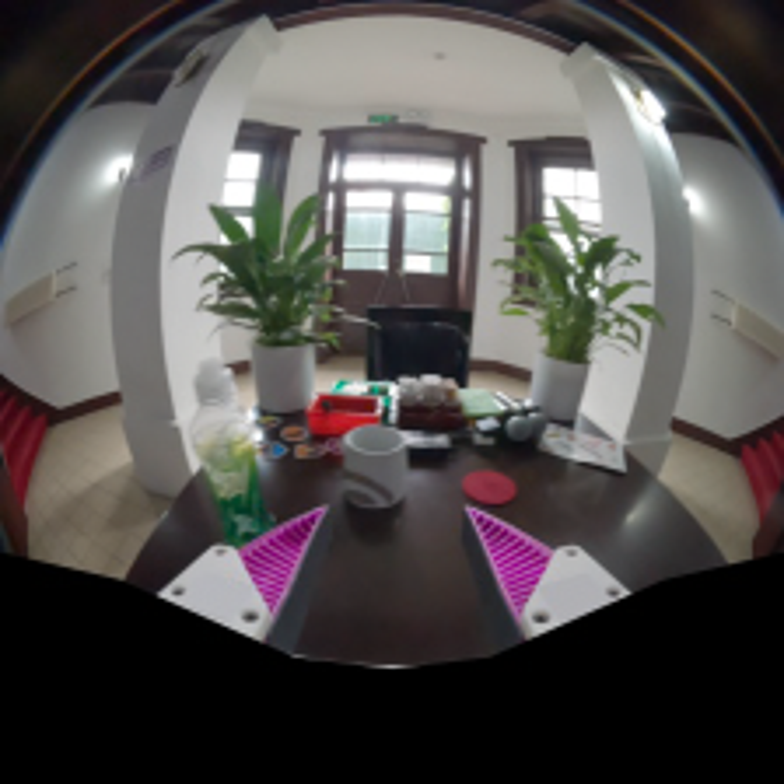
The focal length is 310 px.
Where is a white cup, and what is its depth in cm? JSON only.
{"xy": [372, 456], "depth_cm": 32.0}
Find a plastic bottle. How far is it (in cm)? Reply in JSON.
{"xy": [222, 435], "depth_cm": 23.2}
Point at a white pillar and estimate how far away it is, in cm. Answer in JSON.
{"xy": [631, 397], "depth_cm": 84.1}
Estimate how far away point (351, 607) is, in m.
0.208
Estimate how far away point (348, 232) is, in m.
3.848
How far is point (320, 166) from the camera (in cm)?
331.1
